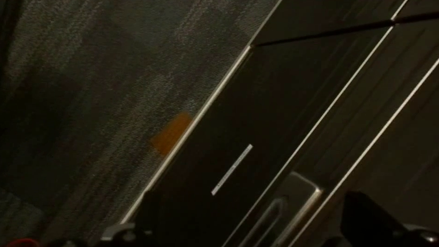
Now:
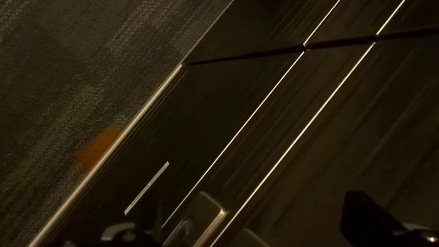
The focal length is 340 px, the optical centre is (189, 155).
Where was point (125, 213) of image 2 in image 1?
[213, 193]
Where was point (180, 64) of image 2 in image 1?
[248, 46]
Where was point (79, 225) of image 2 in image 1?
[166, 206]
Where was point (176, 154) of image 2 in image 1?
[259, 137]
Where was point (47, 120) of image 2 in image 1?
[124, 110]
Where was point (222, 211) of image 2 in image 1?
[317, 189]
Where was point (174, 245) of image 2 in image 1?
[269, 222]
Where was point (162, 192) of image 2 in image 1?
[248, 174]
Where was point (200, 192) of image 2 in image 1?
[291, 172]
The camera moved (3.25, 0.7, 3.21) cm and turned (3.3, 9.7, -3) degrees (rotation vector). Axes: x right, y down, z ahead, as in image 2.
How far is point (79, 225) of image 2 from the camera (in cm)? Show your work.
Same point in image 1: (166, 206)
Lens distortion: small
With the camera's turn undone = (166, 206) rotated by (-3.3, -9.7, 3) degrees = (103, 225)
Parallax in x = 103 - 79 = 24 px
Pixels from centre = 103 - 189 = -86 px
Depth = (focal length × move right - pixels from centre × move ahead) / parallax = (340 × 3.25 - (-86) × 3.21) / 24 = (1105 - (-276.06)) / 24 = 1381.06 / 24 = 57.5 cm
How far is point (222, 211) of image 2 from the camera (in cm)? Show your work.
Same point in image 1: (317, 189)
Lens distortion: small
With the camera's turn undone = (317, 189) rotated by (-3.3, -9.7, 3) degrees = (253, 212)
Parallax in x = 253 - 222 = 31 px
Pixels from centre = 253 - 189 = 64 px
Depth = (focal length × move right - pixels from centre × move ahead) / parallax = (340 × 3.25 - 64 × 3.21) / 31 = (1105 - 205.44) / 31 = 899.56 / 31 = 29.0 cm
